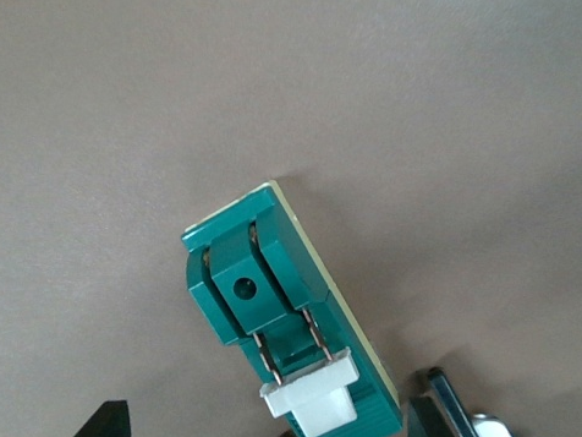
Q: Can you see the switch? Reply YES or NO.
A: YES.
